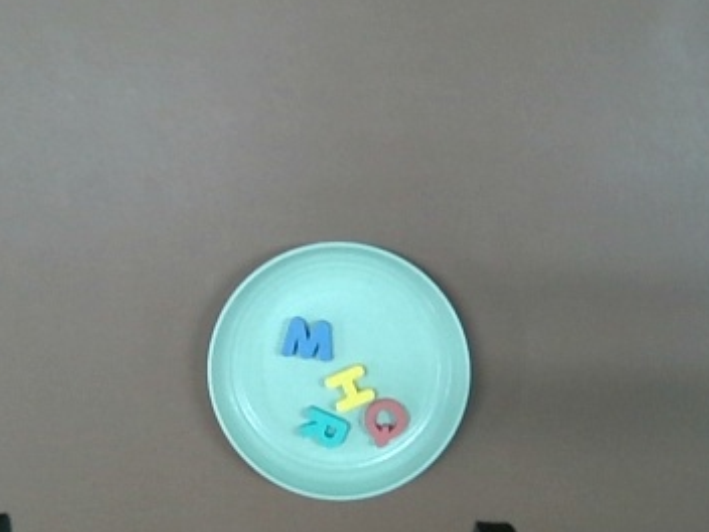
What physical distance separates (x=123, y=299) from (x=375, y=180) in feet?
0.721

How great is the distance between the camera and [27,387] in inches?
24.19

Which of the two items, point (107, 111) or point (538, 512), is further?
point (538, 512)

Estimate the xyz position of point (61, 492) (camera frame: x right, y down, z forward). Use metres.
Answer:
(-0.241, 0.186, 0.623)

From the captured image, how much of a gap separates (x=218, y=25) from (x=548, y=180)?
0.280m

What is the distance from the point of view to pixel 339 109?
1.973 feet

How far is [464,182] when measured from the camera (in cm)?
60.9

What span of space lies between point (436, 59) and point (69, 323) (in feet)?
1.162

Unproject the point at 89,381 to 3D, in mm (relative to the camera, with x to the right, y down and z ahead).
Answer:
(-214, 94, 615)

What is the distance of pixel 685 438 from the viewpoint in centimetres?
63.2

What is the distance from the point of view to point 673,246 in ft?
2.027

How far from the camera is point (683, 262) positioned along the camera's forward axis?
61.9 centimetres

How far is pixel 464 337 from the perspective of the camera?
1.934 ft

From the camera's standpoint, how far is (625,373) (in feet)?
2.053

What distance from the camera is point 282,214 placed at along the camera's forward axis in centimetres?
60.7

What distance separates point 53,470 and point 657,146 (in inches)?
21.33

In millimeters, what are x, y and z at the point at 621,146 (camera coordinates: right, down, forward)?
(202, -91, 610)

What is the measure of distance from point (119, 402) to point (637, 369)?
410 millimetres

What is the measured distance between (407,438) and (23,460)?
12.36 inches
